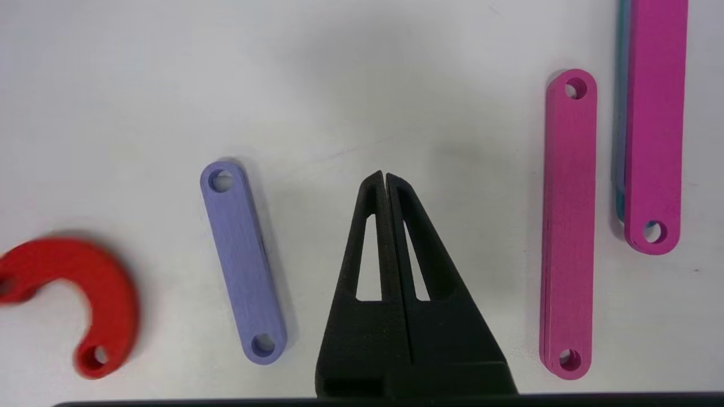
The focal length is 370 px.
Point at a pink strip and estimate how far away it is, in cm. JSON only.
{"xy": [569, 195], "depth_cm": 15.0}
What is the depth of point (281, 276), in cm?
16.0
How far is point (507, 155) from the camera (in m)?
0.159
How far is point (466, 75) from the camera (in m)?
0.161
